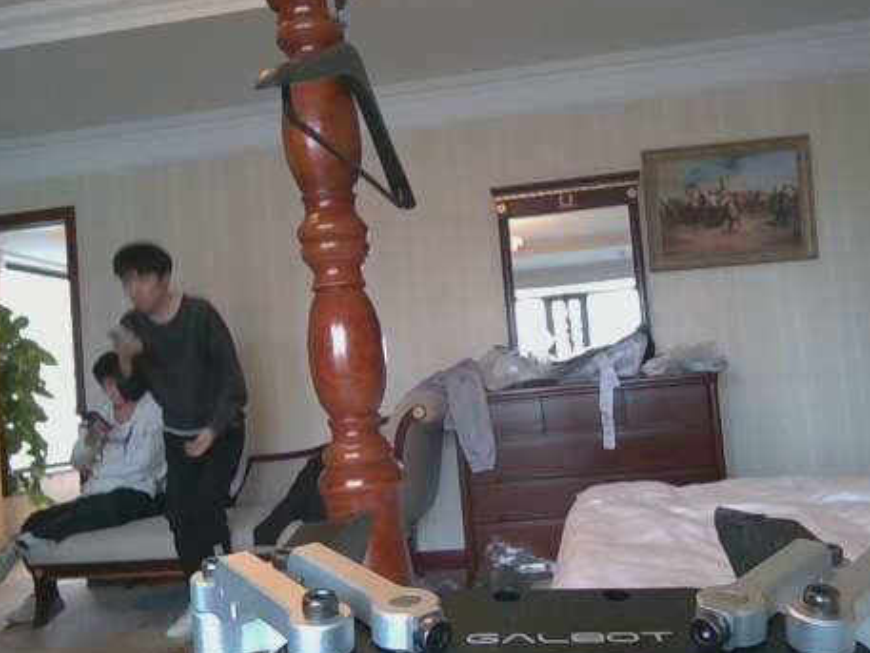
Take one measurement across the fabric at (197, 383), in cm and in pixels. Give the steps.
True span ≈ 50.3 cm
Endpoints: (172, 318), (217, 433)
Span in the image = √((217 − 172)² + (433 − 318)²) = 123 px
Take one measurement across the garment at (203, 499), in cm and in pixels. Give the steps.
True span ≈ 24.1 cm
Endpoints: (166, 500), (229, 499)
Span in the image = √((229 − 166)² + (500 − 499)²) = 63 px
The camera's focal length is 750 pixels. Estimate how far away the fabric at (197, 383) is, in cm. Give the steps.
Distance from the camera = focal length × true span / span in the image = 750 × 50.3 / 123 = 306.7 cm
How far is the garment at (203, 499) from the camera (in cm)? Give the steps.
Distance from the camera = focal length × true span / span in the image = 750 × 24.1 / 63 = 286.9 cm
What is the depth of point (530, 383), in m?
3.382
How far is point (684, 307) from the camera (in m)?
3.737
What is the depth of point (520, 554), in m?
3.270
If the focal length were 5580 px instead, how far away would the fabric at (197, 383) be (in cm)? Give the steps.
Distance from the camera = focal length × true span / span in the image = 5580 × 50.3 / 123 = 2281.9 cm
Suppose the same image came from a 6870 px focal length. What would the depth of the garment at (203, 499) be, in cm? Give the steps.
Distance from the camera = focal length × true span / span in the image = 6870 × 24.1 / 63 = 2628.0 cm
